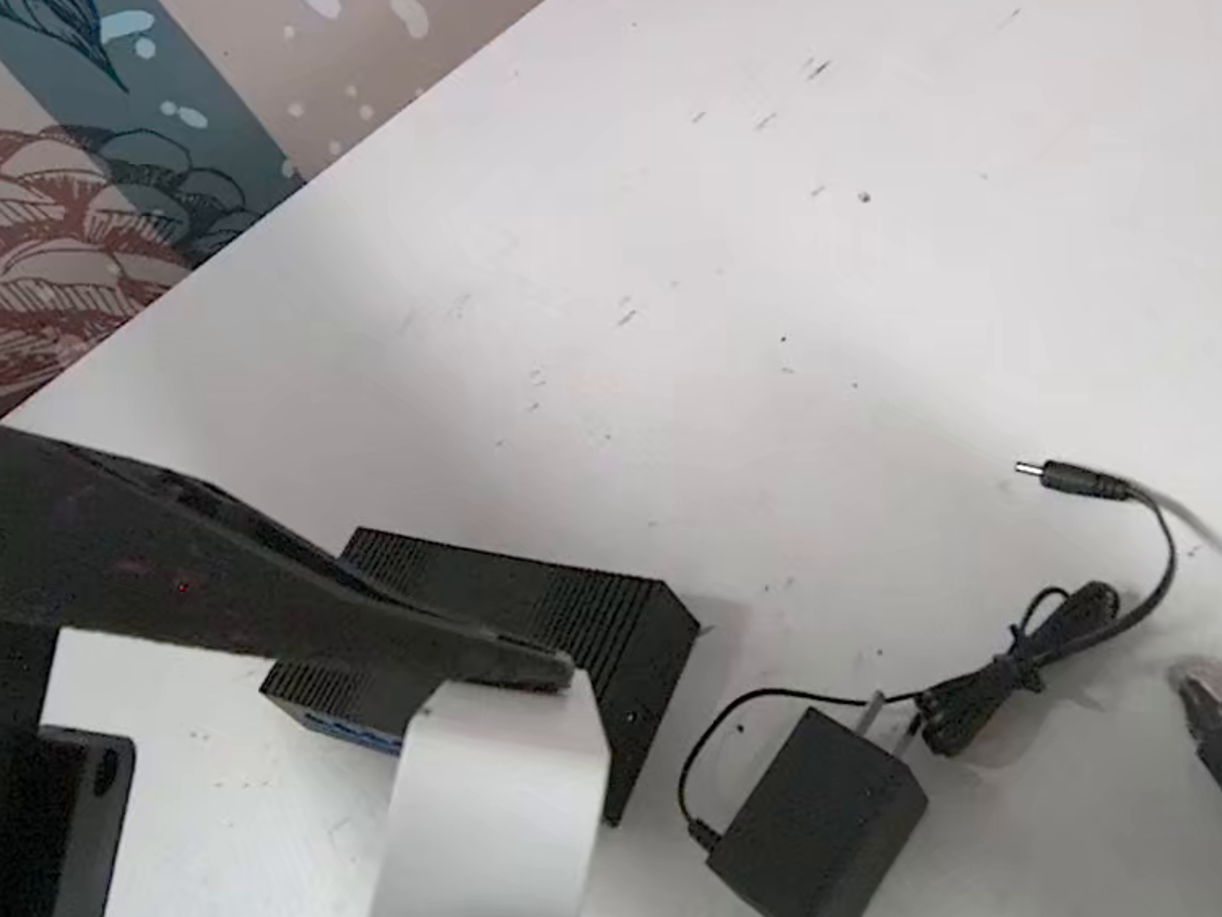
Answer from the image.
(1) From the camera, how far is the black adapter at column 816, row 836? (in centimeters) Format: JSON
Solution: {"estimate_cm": 28}
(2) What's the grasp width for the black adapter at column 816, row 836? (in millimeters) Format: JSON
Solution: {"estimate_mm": 49}
